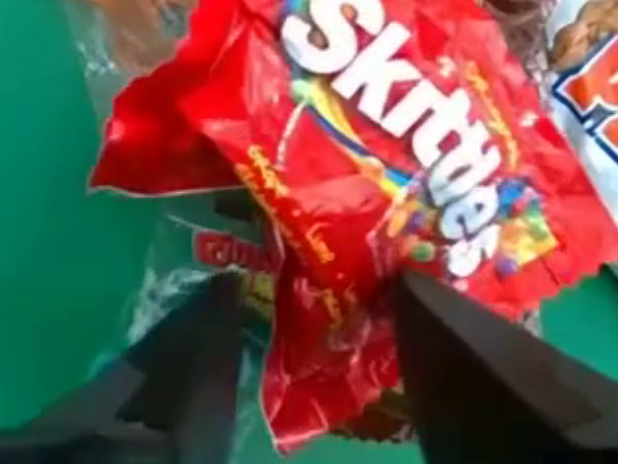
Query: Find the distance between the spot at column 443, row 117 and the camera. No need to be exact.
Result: Roughly 10 cm from the viewpoint.
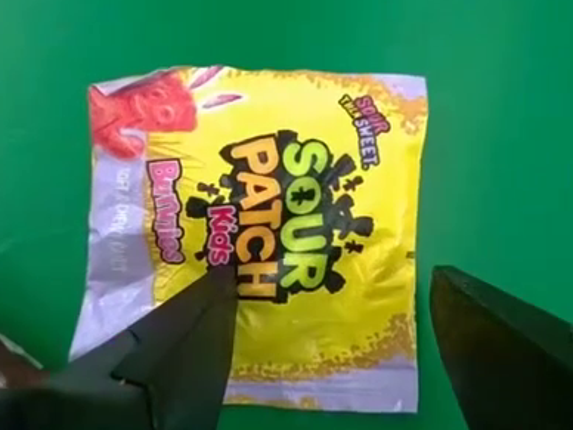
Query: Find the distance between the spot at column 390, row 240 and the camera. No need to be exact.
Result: Roughly 11 cm from the viewpoint.
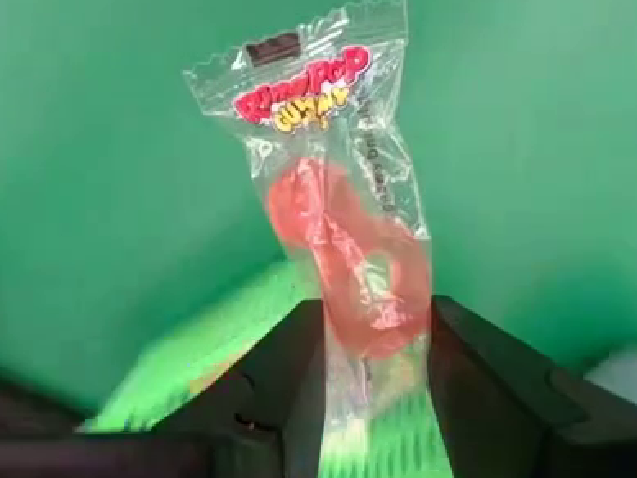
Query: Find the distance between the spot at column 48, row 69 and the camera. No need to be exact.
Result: Roughly 19 cm from the viewpoint.
